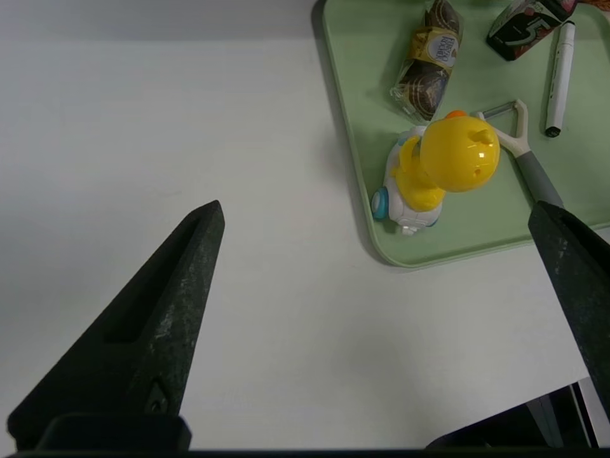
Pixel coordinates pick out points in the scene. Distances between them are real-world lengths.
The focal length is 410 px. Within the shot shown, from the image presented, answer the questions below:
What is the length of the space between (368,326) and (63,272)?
0.226m

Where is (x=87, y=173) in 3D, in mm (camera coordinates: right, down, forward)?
(-155, -39, 307)

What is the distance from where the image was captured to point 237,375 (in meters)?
0.305

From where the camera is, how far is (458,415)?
340 millimetres

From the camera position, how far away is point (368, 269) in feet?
1.132

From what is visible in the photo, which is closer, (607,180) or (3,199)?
(3,199)

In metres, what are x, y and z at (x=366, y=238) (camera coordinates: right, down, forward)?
(0.053, 0.009, 0.350)

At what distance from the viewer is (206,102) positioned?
1.112ft

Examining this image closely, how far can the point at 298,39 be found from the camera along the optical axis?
0.372 m

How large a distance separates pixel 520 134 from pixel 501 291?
16.3 centimetres

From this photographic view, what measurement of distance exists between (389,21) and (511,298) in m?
0.296

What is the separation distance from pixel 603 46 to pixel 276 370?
54.7cm

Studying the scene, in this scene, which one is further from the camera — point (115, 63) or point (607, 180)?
point (607, 180)

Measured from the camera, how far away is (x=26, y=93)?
308 millimetres

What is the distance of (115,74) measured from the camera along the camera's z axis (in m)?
0.326

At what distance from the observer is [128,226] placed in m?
0.307

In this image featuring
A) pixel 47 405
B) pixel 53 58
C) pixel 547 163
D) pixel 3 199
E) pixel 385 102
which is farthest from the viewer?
pixel 547 163

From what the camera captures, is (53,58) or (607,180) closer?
(53,58)

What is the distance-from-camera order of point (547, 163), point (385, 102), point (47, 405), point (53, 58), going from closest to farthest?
point (47, 405) → point (53, 58) → point (385, 102) → point (547, 163)

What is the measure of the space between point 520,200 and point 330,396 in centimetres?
26.7

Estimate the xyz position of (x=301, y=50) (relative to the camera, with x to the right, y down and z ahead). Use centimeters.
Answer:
(-0.2, -16.1, 37.1)

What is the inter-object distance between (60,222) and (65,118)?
0.077 m

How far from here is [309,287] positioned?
1.083 feet
